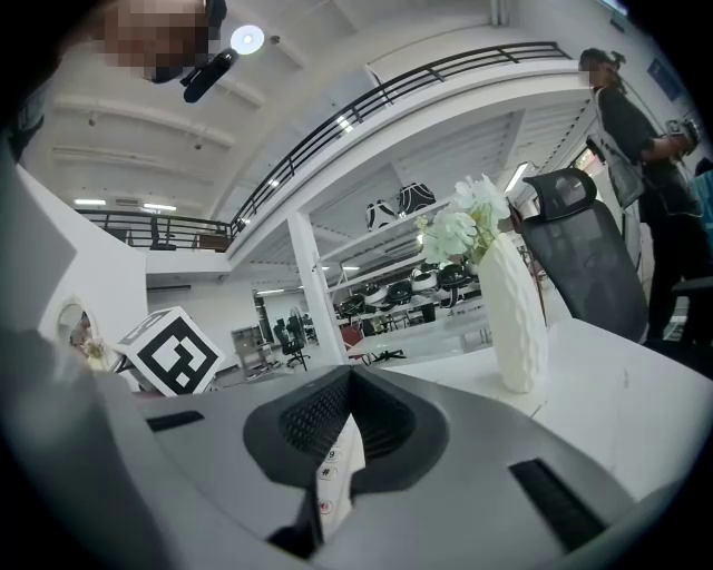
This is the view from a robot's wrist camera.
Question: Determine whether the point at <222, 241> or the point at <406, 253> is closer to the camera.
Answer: the point at <222, 241>

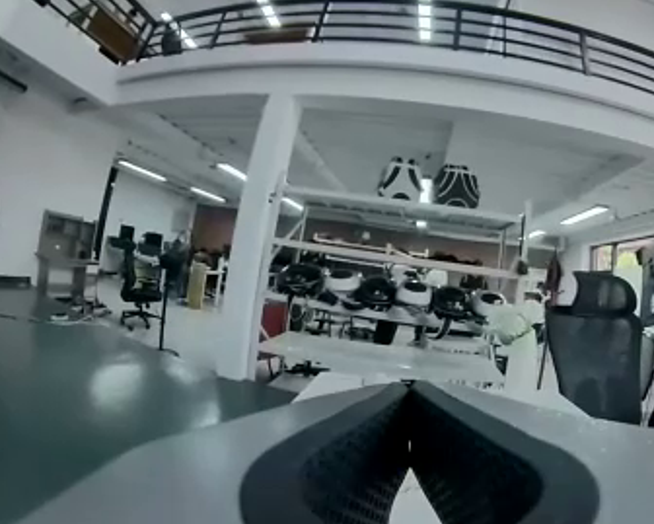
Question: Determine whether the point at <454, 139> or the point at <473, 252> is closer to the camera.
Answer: the point at <454, 139>

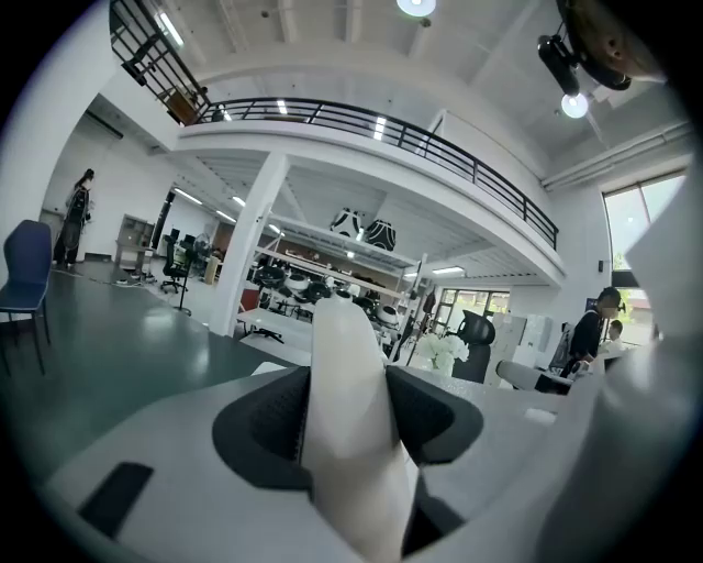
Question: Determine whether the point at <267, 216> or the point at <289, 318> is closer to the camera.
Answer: the point at <267, 216>

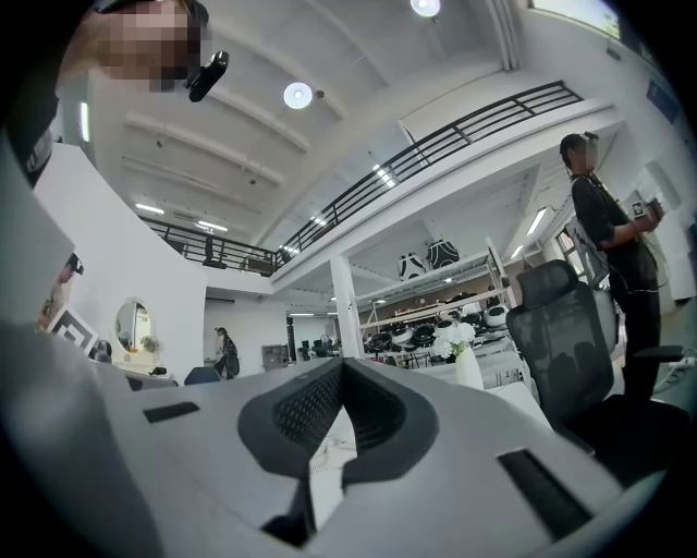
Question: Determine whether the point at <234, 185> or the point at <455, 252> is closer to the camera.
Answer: the point at <455, 252>

